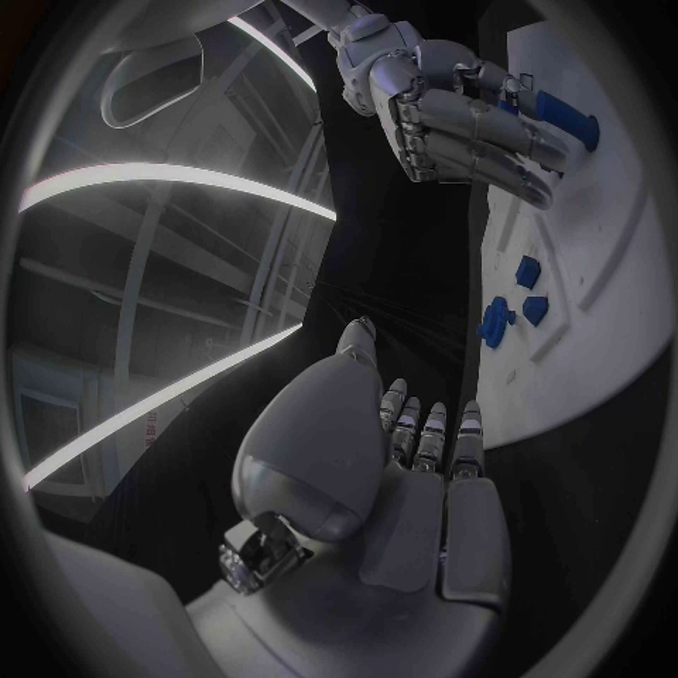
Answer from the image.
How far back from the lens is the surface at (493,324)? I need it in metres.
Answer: Approx. 0.196 metres
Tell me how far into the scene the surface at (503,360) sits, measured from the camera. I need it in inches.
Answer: Approx. 6.8 inches
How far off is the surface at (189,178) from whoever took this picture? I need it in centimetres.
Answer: Approx. 97.6 centimetres
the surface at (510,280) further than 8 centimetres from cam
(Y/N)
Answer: Y
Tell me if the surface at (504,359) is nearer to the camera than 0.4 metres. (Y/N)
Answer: Y
